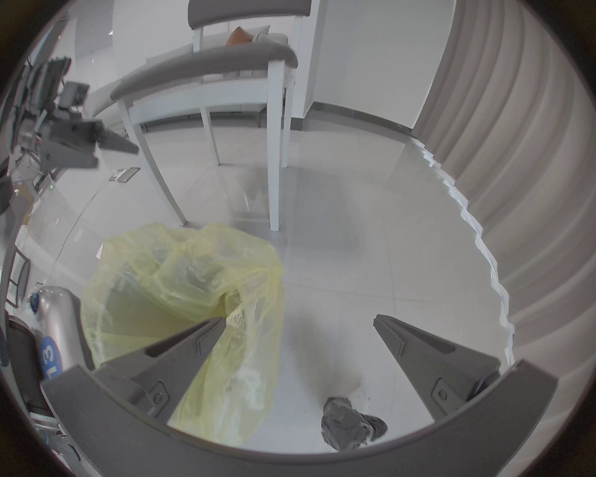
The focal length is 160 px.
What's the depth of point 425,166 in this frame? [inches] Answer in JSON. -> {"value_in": 39.4}
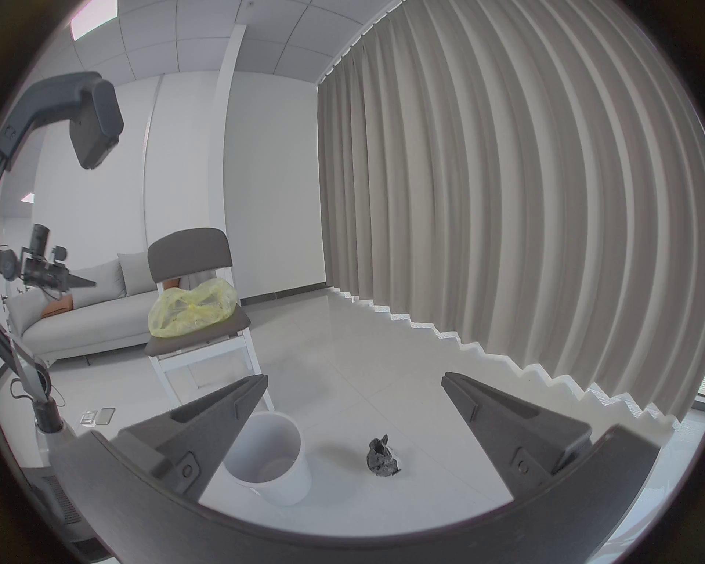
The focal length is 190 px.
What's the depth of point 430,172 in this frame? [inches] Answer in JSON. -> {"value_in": 44.0}
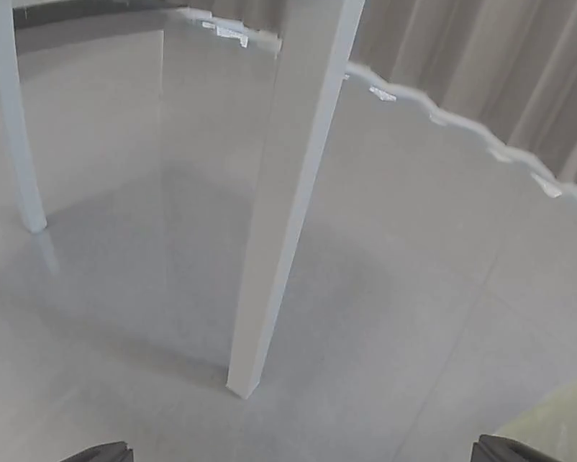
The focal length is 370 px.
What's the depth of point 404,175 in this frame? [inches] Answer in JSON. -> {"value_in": 31.9}
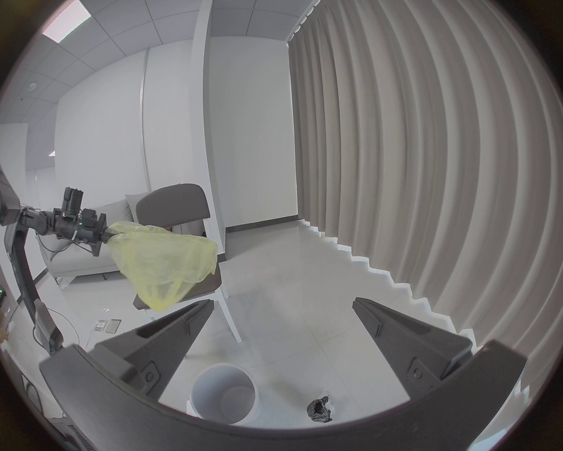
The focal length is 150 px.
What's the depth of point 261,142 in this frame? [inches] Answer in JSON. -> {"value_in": 75.0}
